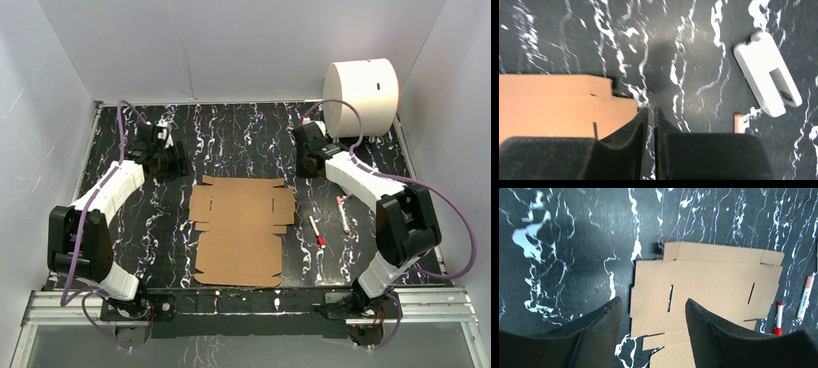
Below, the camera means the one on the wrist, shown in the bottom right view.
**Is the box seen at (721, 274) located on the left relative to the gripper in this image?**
Nope

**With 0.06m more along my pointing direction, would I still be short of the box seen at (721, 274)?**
Yep

